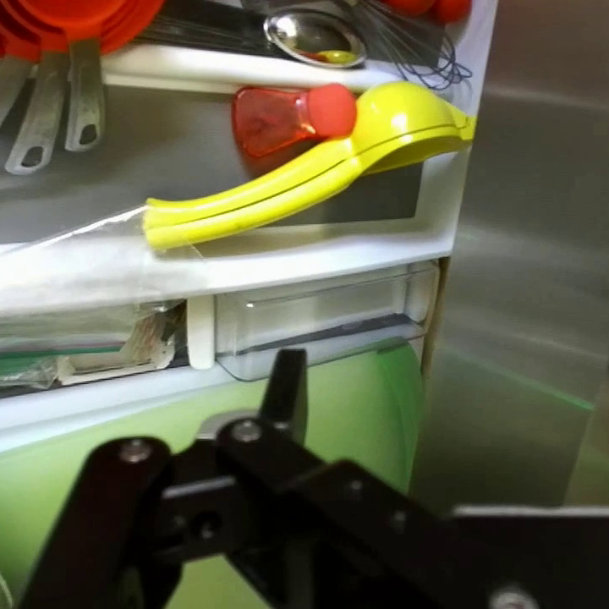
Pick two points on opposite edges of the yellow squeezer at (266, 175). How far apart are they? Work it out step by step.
True size ≈ 20.8 cm
Edges: (143, 224), (451, 104)
Size in the image = sqrt((451 - 143)^2 + (224 - 104)^2) = 331 px
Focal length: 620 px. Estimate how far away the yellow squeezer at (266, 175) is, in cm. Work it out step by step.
Depth = focal length * true size / size in the image = 620 * 20.8 / 331 = 39.0 cm
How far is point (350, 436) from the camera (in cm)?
46.8
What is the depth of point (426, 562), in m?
0.076
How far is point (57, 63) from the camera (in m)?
0.282
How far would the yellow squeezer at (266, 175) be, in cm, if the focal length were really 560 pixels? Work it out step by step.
Depth = focal length * true size / size in the image = 560 * 20.8 / 331 = 35.2 cm
